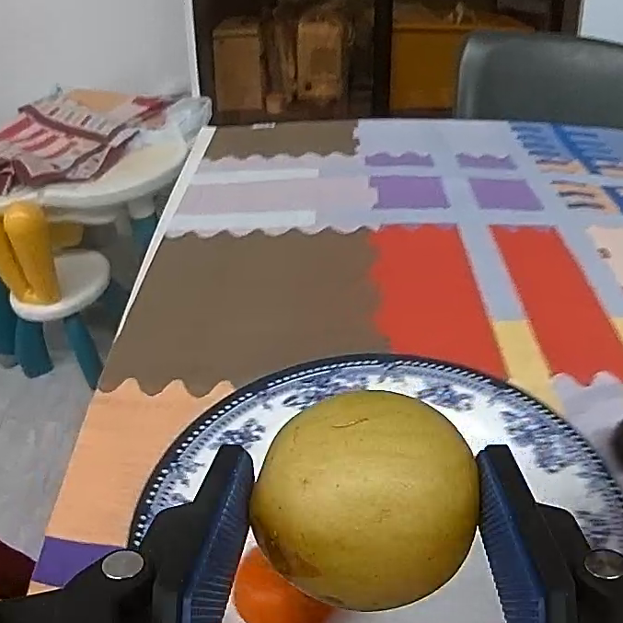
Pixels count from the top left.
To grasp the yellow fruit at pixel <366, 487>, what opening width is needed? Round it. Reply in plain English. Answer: The yellow fruit at pixel <366, 487> has a width of 4 cm.
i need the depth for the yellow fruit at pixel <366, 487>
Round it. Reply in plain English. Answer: The camera is separated from the yellow fruit at pixel <366, 487> by 10 cm.
